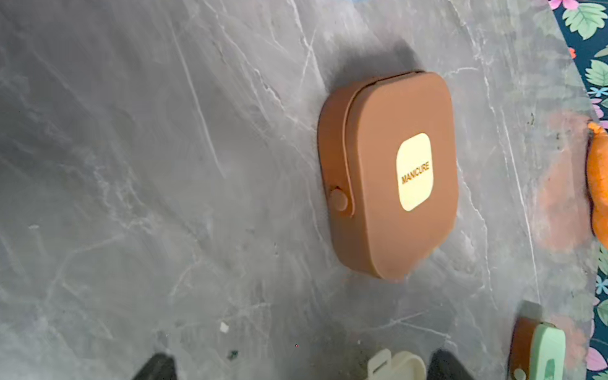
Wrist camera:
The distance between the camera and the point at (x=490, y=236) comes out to 40.6 centimetres.
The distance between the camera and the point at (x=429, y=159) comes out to 25.8 centimetres.
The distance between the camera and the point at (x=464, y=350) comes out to 38.2 centimetres.
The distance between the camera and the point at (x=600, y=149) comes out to 64.3 centimetres.
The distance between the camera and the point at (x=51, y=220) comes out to 14.2 centimetres.
